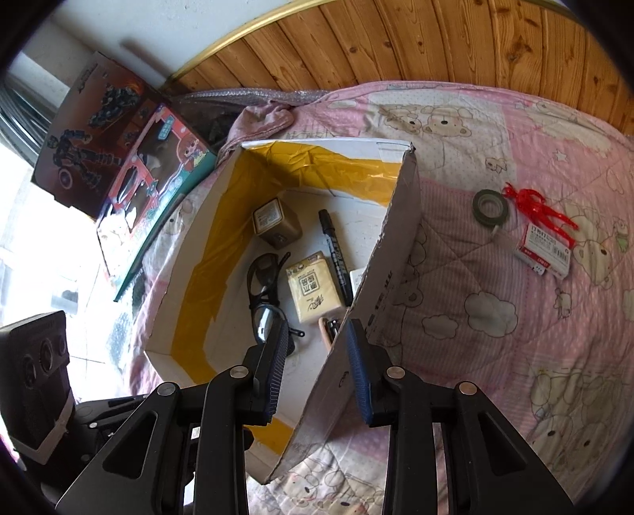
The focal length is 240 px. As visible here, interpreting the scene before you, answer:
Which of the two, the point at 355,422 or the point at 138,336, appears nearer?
the point at 355,422

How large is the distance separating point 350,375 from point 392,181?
0.631ft

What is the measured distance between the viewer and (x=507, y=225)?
21.8 cm

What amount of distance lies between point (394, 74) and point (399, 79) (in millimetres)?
14

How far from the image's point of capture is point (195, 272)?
0.958 feet

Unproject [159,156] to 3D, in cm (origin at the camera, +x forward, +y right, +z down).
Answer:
(46.1, -37.2, -26.2)

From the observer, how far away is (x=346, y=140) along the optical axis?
8.08 inches

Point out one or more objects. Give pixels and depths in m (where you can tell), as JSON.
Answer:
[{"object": "tape roll", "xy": [490, 205], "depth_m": 0.231}, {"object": "red ribbon", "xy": [534, 210]}, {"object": "box wall", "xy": [396, 237], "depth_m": 0.185}, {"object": "small white-and-red box", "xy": [545, 254]}]

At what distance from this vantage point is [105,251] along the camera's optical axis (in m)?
0.524

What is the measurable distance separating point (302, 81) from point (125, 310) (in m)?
0.688

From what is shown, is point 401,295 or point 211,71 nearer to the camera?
point 401,295

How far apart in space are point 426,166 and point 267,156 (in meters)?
0.210

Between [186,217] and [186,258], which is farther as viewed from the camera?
[186,217]

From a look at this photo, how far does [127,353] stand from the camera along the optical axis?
461 millimetres

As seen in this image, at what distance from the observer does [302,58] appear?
35.3cm

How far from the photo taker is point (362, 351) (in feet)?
0.303

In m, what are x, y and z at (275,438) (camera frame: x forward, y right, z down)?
(0.205, -0.039, 0.178)

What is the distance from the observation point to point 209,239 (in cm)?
29.6
